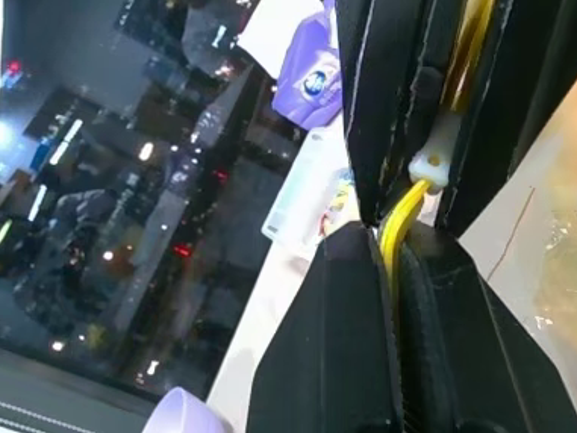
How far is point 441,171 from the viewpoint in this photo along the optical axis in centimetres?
8.7

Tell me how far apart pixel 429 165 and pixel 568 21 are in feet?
0.089

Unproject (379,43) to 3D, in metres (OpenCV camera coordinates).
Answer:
(0.013, -0.024, 0.083)

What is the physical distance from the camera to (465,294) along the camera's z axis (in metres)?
0.072

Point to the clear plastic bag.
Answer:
[552,279]

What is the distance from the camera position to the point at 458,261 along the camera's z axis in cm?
7.7

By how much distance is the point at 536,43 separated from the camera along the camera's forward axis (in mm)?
77

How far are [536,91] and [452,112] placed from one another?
0.040 feet

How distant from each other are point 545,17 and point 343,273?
43 millimetres

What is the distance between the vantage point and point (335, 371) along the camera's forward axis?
2.52 inches

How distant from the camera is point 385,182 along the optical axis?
0.091 meters

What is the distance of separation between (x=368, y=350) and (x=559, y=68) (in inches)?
1.83

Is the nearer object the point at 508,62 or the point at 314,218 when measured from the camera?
the point at 508,62

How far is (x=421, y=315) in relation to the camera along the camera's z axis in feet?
0.231

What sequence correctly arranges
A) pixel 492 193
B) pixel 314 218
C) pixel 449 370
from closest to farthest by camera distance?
1. pixel 449 370
2. pixel 492 193
3. pixel 314 218

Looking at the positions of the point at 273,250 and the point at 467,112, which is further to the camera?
the point at 273,250

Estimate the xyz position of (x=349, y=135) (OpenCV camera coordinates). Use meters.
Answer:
(0.009, -0.012, 0.090)

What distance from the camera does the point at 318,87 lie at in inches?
20.54
